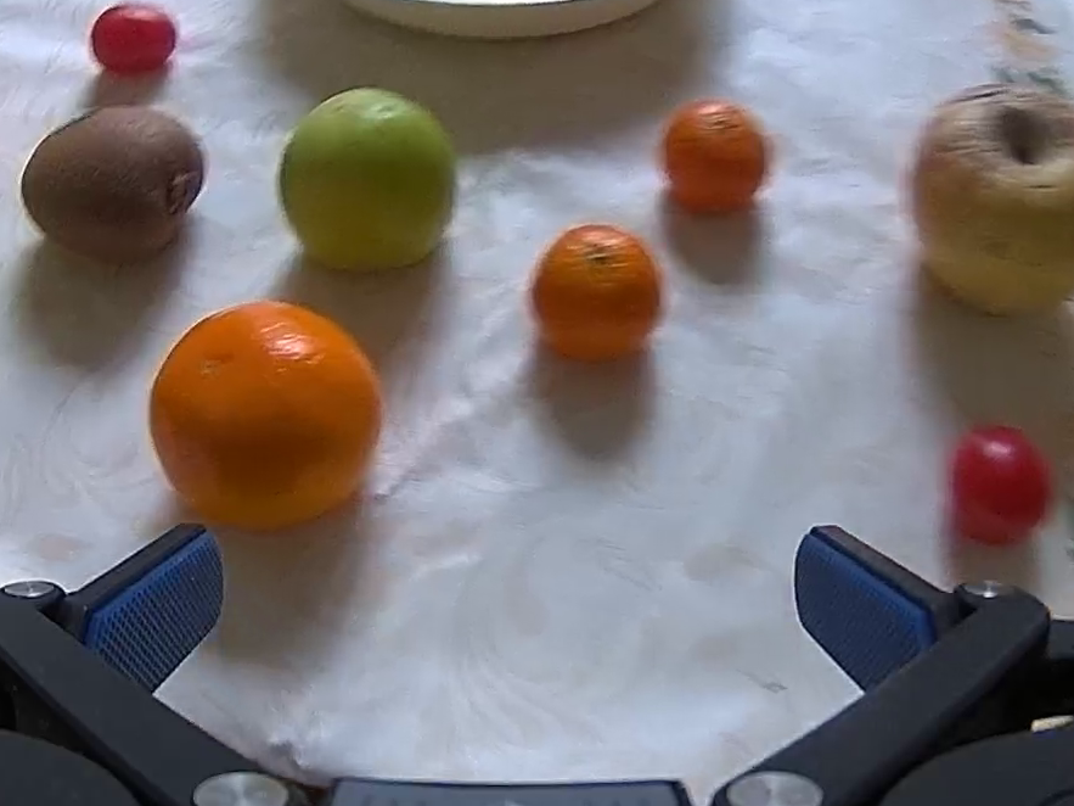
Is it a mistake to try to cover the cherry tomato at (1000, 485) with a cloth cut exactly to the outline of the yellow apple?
No.
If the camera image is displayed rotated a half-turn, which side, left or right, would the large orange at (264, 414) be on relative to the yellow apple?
Right.
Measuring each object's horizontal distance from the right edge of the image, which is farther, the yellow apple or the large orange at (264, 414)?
The large orange.
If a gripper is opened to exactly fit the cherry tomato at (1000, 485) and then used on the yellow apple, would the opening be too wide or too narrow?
Too narrow.
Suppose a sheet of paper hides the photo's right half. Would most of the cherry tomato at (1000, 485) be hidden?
Yes.
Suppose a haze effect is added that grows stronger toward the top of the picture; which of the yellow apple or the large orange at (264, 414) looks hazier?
The yellow apple.
